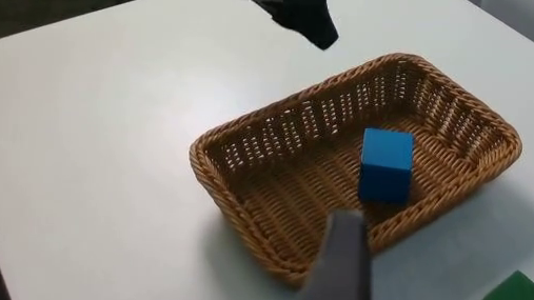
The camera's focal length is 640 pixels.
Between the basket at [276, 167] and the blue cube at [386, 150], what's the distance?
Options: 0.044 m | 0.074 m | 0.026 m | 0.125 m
0.125 m
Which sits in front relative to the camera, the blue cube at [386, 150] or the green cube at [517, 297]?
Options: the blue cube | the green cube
the green cube
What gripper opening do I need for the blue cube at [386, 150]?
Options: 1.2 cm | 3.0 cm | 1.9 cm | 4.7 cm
4.7 cm
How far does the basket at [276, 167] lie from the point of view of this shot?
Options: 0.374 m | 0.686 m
0.686 m
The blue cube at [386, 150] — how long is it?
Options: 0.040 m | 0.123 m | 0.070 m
0.070 m
